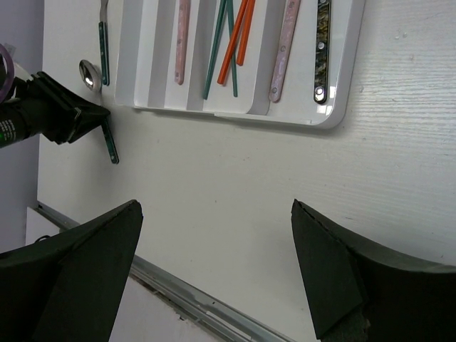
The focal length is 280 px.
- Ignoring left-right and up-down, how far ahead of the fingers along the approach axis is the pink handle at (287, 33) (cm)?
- Roughly 23.3 centimeters ahead of the tips.
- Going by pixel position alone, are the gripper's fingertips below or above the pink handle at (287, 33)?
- In the image, the gripper's fingertips are below the pink handle at (287, 33).
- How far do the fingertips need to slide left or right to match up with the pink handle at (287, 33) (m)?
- About 0.070 meters right, I think.
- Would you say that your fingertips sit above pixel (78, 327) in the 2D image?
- Yes.
